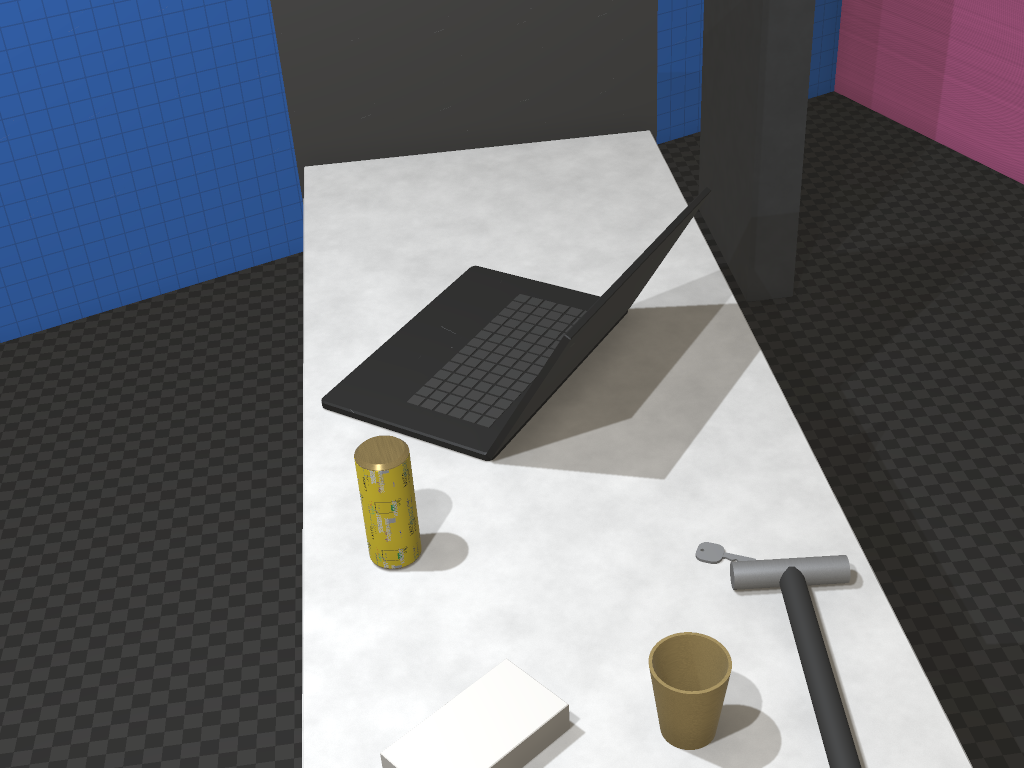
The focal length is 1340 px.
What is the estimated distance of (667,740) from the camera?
3.743ft

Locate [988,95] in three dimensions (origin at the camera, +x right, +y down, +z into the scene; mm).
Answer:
(1375, -833, 3867)

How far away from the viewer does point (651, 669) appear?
3.619 ft

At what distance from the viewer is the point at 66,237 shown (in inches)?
134.12

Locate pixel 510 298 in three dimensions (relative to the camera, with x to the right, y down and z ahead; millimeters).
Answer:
(-2, -110, 1723)

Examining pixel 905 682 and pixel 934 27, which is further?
pixel 934 27

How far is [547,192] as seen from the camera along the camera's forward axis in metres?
1.984

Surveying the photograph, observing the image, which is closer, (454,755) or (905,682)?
(454,755)

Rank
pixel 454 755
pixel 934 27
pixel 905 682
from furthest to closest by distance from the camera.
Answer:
pixel 934 27 > pixel 905 682 > pixel 454 755

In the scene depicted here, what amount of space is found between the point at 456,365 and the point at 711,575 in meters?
0.447

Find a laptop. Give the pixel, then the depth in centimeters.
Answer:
(490, 353), 162.2 centimeters

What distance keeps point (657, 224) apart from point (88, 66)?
189.1 cm

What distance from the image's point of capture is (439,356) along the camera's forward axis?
1622 millimetres

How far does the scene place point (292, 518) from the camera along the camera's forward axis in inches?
111.27

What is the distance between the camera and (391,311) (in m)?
1.736

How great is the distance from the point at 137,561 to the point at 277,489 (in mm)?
334

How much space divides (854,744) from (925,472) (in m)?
1.831

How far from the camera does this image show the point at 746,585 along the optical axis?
4.179ft

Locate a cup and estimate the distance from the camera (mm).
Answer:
(689, 672), 1151 mm
